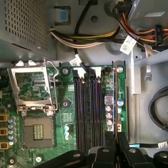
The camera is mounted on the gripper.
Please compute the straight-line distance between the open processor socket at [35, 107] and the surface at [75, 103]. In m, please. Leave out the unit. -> 0.053
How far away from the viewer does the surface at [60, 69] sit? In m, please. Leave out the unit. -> 0.242
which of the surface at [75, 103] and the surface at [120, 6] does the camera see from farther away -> surface at [75, 103]
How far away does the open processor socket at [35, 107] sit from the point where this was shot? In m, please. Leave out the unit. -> 0.240
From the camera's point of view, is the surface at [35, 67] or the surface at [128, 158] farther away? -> surface at [35, 67]
